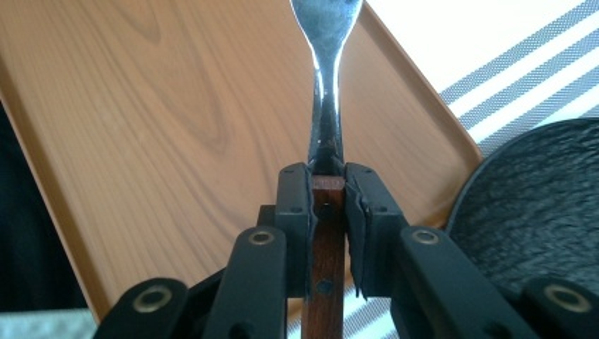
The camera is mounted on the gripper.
Compute the norm of the vector from the point at [277, 154] to the tray at [175, 106]. Use m. Number only.
Answer: 0.086
Let me know whether the tray at [175, 106] is farther from the camera than 0.13 metres. Return a boolean.
Answer: true
Quick one: depth of the point at [534, 238] (m)? Number only.
Answer: 0.192
How far into the scene is the point at [555, 199], counting from the camera (m)? Number only.
Answer: 0.194
Which object, the point at [125, 110] or the point at [332, 288], has more distance to the camera?
Answer: point at [125, 110]
How far away does the point at [277, 154] sit from the point where this was shot (m)? Number only.
Answer: 0.219
